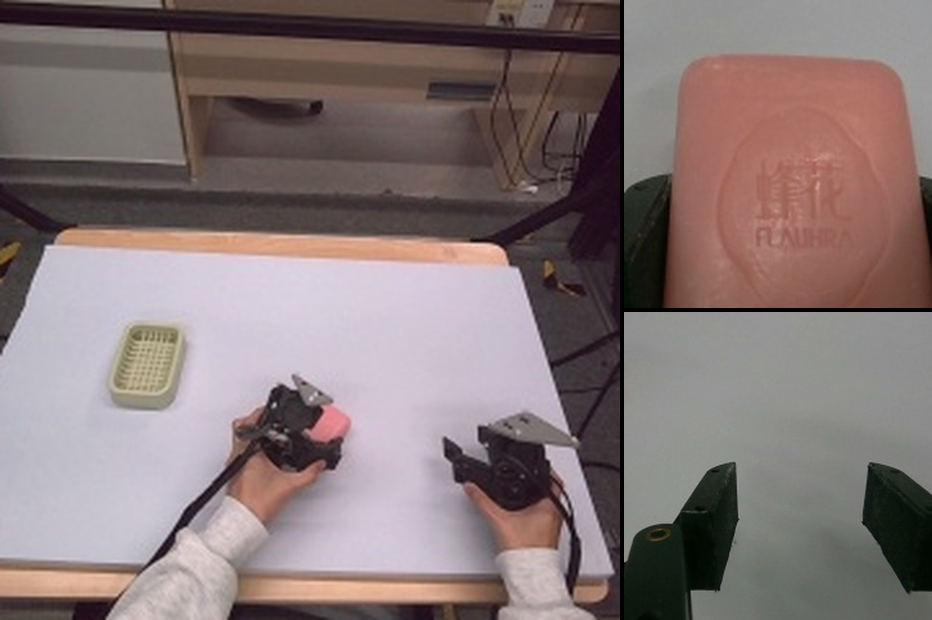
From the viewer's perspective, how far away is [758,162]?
8.0cm

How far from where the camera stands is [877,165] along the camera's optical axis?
0.083 m

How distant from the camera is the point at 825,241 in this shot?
0.075m

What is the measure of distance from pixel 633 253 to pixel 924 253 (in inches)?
2.08

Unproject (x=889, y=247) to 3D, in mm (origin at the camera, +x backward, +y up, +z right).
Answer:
(-78, -17, 20)

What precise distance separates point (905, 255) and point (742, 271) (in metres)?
0.030

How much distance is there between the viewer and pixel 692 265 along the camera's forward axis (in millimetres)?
73

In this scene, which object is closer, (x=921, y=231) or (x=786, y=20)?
(x=921, y=231)

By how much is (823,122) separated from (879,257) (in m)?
0.027

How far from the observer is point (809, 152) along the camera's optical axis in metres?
0.081

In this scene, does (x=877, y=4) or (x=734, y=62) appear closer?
(x=734, y=62)

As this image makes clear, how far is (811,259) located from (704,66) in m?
0.044

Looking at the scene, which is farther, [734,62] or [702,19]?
[702,19]

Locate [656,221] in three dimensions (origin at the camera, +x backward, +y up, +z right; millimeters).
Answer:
(-76, -12, -22)

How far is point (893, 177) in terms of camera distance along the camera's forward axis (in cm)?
8.3

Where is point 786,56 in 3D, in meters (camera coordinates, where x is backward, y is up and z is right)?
(-0.092, 0.020, 0.001)

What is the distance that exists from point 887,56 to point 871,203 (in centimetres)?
7.3

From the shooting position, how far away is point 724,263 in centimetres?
7.3

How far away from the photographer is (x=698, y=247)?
0.074m

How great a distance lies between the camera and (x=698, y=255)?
0.240 feet
